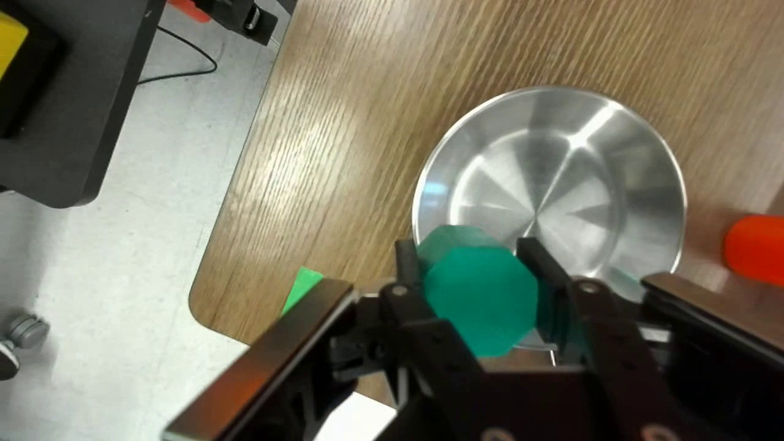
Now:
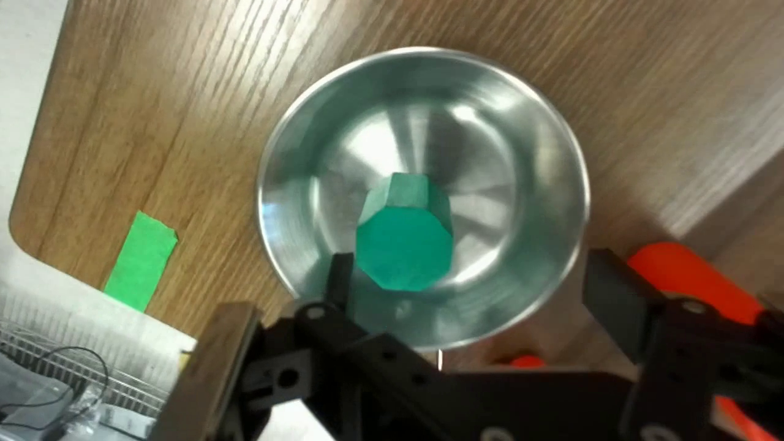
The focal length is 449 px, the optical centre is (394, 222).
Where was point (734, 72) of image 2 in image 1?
[757, 73]
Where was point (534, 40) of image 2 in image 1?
[602, 77]
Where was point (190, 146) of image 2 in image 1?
[345, 202]
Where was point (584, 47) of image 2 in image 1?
[640, 75]
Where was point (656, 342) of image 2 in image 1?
on the gripper
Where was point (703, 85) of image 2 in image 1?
[737, 86]
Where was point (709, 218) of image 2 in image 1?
[780, 189]
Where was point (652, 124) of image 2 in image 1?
[707, 122]
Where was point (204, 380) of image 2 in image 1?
on the gripper
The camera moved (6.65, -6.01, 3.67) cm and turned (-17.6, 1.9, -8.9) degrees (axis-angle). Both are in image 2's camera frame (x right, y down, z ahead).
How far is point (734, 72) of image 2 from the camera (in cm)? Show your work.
In image 1: (757, 73)
Lens distortion: small
Without the rotation = (757, 73) rotated by (17.6, -1.9, 8.9) degrees = (814, -26)
Parallax in y = -26 - 72 = -98 px
Pixels from centre = -26 - 222 = -248 px
Depth = (focal length * move down - pixels from centre * move ahead) / parallax = (449 * (-6.01) - (-248) * 3.67) / (-98) = (-2698.49 - (-910.16)) / (-98) = -1788.33 / (-98) = 18.2 cm
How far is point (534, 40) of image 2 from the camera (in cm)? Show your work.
In image 1: (602, 77)
Lens distortion: small
Without the rotation = (602, 77) rotated by (17.6, -1.9, 8.9) degrees = (648, -53)
Parallax in x = 648 - 534 = 114 px
Pixels from centre = 648 - 394 = 254 px
Depth = (focal length * move right - pixels from centre * move ahead) / parallax = (449 * 6.65 - 254 * 3.67) / 114 = (2985.85 - 932.18) / 114 = 2053.67 / 114 = 18.0 cm
